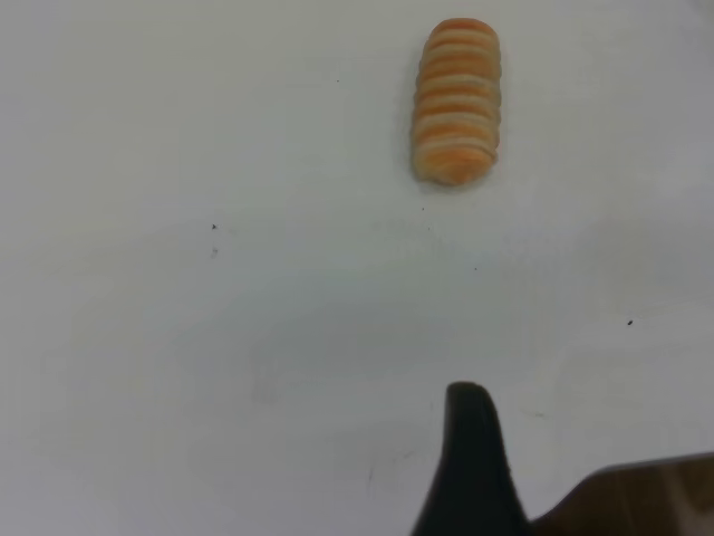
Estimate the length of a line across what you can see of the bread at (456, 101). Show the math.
Actual size ≈ 6.5 cm
Endpoints: (414, 99), (500, 104)
Size in pixels = √((500 - 414)² + (104 - 99)²) = 86 px
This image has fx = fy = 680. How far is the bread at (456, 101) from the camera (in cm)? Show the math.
Depth = focal length × actual size / size in pixels = 680 × 6.5 / 86 = 51.4 cm
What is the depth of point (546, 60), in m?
0.573
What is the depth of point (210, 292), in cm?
48.3
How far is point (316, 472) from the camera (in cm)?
42.3
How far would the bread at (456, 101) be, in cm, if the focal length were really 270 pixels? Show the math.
Depth = focal length × actual size / size in pixels = 270 × 6.5 / 86 = 20.4 cm
